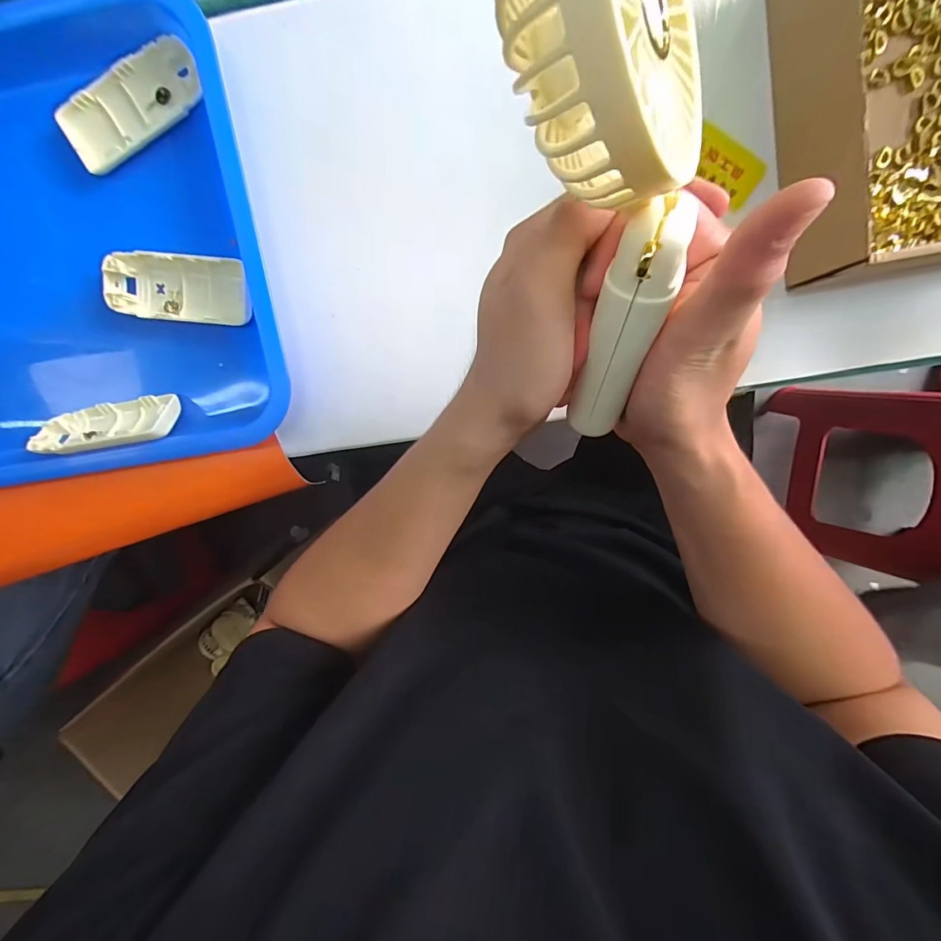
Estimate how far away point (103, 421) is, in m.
0.332
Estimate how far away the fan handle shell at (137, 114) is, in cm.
31.0
